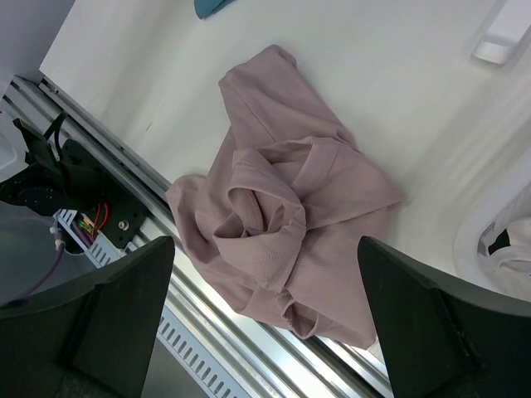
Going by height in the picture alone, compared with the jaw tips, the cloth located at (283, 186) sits higher.
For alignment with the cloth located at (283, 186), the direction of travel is right.
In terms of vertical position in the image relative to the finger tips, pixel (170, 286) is further down.
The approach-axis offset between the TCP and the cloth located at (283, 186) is 122 millimetres.
